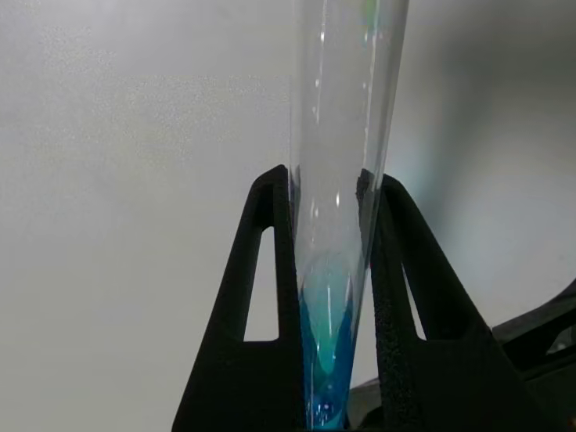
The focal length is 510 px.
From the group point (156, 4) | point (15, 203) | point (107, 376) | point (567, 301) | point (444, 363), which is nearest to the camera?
point (444, 363)

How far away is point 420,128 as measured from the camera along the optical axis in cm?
21.1

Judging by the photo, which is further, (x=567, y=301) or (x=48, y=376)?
(x=48, y=376)

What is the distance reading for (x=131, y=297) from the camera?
0.916 feet

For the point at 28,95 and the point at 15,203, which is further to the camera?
the point at 15,203

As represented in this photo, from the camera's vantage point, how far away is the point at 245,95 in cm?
21.0

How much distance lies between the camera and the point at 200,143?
224 millimetres

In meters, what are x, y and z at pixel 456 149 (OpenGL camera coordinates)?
(0.072, 0.028, -0.215)

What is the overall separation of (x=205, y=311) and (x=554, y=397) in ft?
0.679

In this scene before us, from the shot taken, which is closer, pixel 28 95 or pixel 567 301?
pixel 28 95

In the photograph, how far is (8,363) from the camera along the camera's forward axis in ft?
1.051

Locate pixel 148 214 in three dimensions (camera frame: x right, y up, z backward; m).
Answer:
(-0.068, 0.001, -0.247)

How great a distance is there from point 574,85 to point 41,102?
0.728ft

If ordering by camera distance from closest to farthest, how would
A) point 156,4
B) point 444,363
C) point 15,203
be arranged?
point 444,363, point 156,4, point 15,203

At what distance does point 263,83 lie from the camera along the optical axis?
0.206 m

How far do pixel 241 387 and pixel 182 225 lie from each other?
0.592 ft

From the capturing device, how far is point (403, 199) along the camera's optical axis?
0.383 feet

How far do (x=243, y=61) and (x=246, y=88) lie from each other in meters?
0.011

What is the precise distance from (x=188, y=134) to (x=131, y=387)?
0.184 meters

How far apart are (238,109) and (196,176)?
39 mm

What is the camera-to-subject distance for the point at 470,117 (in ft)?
0.677

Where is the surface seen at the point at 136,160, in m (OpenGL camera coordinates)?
(-0.069, 0.026, -0.231)

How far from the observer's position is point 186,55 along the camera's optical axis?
0.203 metres
